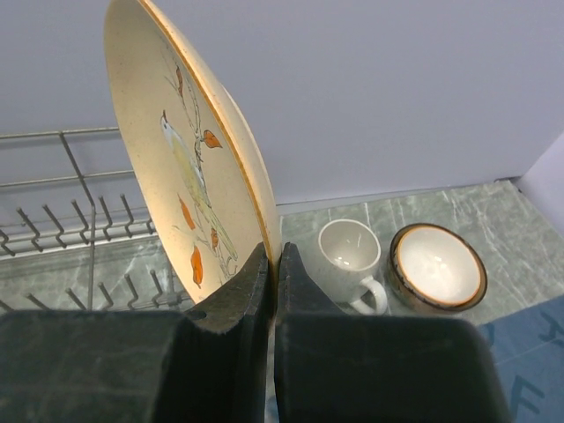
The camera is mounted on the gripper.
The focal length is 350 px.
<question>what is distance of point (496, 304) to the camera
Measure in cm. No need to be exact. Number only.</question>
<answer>50</answer>
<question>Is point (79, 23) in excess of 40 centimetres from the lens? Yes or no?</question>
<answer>no</answer>
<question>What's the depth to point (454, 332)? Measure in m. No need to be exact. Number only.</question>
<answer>0.03</answer>
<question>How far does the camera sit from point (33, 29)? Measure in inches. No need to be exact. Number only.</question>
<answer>11</answer>
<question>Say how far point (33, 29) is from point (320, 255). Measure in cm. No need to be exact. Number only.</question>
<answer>35</answer>
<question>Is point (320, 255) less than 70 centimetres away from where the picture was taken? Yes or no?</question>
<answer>yes</answer>
